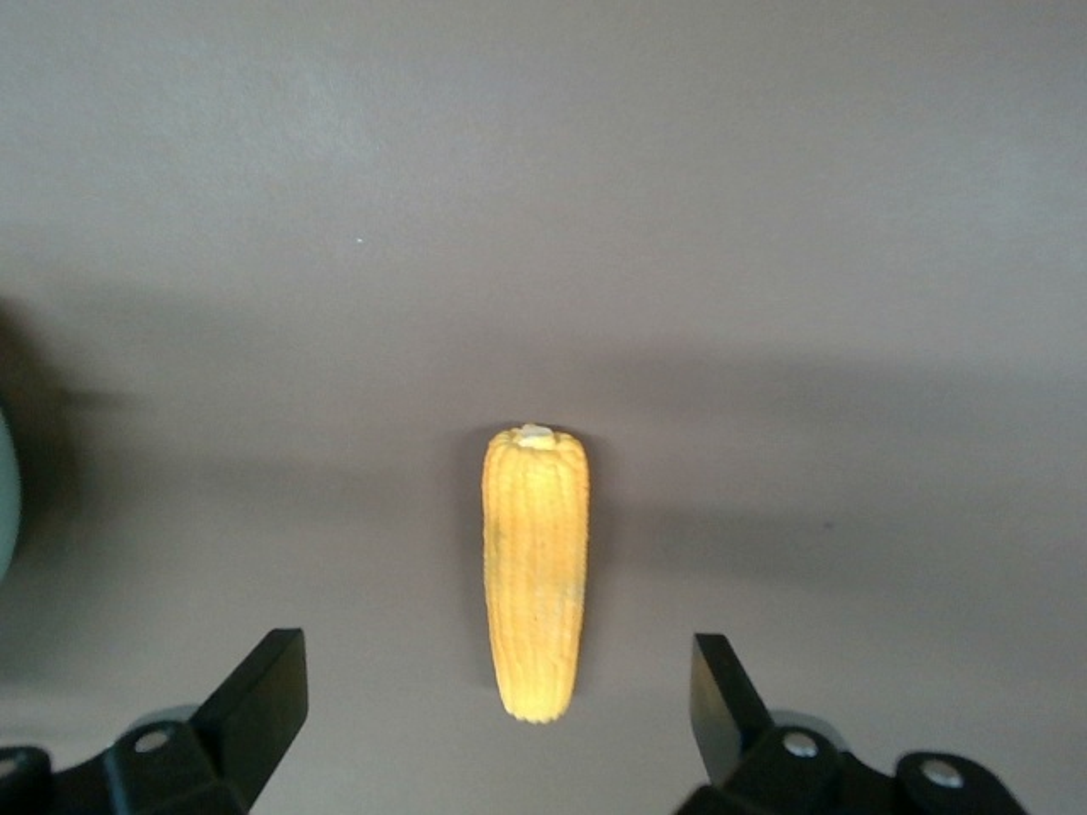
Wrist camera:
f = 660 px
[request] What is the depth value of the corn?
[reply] Around 29.7 cm.
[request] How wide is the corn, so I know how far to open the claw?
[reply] 4.9 cm, roughly.
